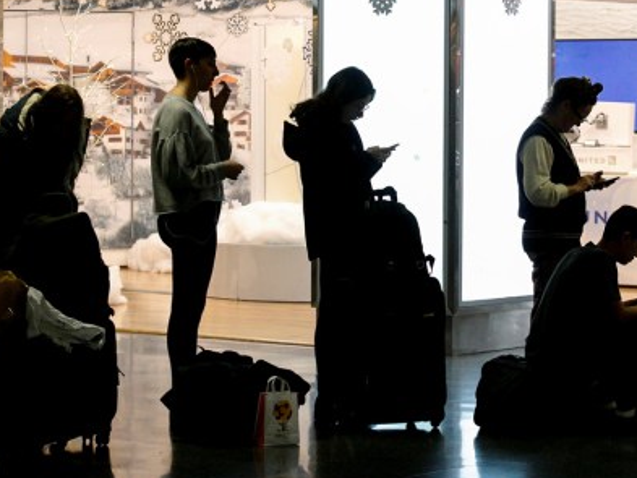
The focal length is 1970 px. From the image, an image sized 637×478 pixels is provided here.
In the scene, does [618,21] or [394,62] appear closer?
[394,62]

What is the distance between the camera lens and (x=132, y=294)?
46.4 ft

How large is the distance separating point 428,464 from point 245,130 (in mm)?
7424

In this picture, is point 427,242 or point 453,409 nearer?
point 453,409

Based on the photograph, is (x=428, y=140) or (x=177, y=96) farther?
(x=428, y=140)

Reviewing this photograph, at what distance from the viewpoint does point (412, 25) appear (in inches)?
422

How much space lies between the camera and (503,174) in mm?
10861

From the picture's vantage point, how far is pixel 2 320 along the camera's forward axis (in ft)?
24.0

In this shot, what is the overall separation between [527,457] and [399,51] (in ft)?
12.2

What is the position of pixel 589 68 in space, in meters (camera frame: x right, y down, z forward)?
(2.14, -1.34, 15.44)

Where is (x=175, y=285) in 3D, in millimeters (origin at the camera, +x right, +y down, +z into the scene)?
(-610, 201, 8459)

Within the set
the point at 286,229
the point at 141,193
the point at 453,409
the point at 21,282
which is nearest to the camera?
the point at 21,282

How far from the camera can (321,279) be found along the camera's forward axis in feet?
26.4

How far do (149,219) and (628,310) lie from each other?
8366mm

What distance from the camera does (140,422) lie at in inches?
330

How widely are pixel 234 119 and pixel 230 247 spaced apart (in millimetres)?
1436

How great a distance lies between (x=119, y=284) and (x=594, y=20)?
181 inches

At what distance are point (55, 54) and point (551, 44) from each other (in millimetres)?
5967

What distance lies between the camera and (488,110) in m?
10.8

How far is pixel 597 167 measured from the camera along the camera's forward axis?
50.7ft

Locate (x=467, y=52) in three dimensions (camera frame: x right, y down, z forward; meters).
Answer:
(0.81, -1.01, 10.63)

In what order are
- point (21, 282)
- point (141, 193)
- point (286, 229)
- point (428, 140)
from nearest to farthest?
point (21, 282)
point (428, 140)
point (286, 229)
point (141, 193)

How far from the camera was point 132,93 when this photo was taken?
1581cm
